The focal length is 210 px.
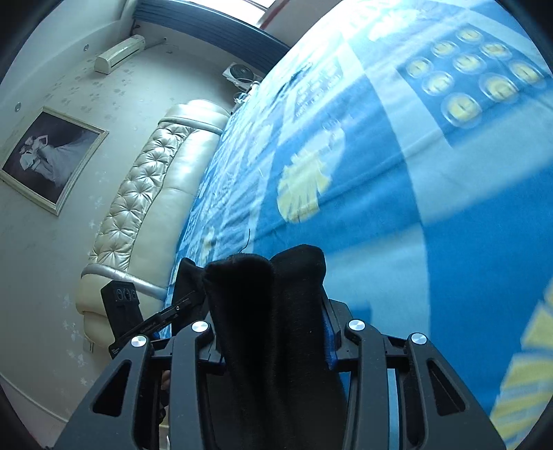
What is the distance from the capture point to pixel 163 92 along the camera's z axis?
5.397 ft

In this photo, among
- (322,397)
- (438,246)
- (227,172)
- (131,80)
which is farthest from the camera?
(131,80)

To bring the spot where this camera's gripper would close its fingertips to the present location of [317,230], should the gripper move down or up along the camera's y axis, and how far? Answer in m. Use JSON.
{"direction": "up", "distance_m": 0.039}

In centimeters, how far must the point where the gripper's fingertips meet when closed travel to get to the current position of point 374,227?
8.3

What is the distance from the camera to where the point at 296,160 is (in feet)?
0.98

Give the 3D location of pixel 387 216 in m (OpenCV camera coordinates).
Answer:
(0.079, -0.011, 0.142)

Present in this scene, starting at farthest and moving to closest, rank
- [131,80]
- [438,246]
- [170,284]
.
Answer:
[131,80] > [170,284] > [438,246]

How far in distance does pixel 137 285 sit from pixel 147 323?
92.1 cm

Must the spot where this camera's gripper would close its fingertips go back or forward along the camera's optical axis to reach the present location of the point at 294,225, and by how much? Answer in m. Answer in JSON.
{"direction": "forward", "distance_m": 0.112}

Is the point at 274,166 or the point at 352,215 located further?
the point at 274,166

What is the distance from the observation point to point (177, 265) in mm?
959

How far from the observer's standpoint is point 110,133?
126.6cm

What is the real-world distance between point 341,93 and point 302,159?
0.12 m

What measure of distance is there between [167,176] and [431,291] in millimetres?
1456

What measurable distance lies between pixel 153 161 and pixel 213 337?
5.038 feet

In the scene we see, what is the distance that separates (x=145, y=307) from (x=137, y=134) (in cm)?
145.2

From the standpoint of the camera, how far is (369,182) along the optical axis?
16.8 cm

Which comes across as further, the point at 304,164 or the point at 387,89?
the point at 304,164

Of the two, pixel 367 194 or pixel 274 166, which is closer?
pixel 367 194

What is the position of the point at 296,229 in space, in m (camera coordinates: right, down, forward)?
(0.019, -0.003, 0.235)

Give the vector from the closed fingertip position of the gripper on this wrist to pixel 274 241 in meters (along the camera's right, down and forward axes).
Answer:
(-0.007, -0.026, 0.136)

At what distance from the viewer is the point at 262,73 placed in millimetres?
2225

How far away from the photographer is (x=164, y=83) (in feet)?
5.48

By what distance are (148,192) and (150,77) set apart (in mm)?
1710

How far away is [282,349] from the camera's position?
0.08 m

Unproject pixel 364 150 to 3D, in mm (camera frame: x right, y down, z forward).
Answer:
(83, -80, 185)

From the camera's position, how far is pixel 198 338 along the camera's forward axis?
71mm
